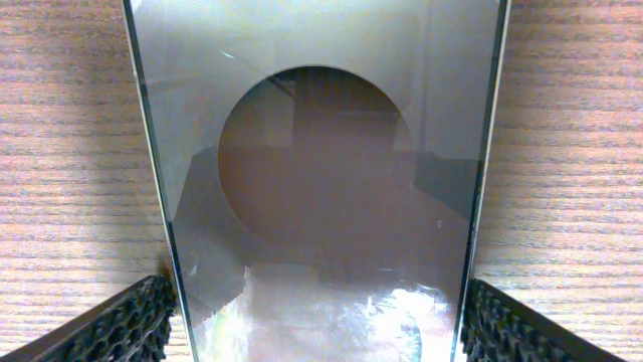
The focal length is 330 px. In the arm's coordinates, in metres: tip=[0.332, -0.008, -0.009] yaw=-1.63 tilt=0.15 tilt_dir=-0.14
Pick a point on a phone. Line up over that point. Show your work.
Phone: pixel (322, 181)
Spot straight below the gripper: (320, 296)
Offset right in the picture ≈ 0.000 m
Offset up in the picture ≈ 0.037 m
Picture right, in the arm's axes = (cos(yaw), sin(yaw)) = (cos(-1.63), sin(-1.63)) = (-0.059, -0.998)
Picture up, in the arm's axes = (-sin(yaw), cos(yaw)) = (0.998, -0.059)
Move = offset right * picture right + offset up * picture up = 0.000 * (-0.059, -0.998) + 0.037 * (0.998, -0.059) = (0.037, -0.002) m
Goal = tip + move = (0.332, -0.008) + (0.037, -0.002) = (0.369, -0.010) m
Length of the move = sqrt(0.037^2 + (-0.002)^2) = 0.037 m
Lined up already (within 0.02 m)? 0.037 >= 0.02, so no
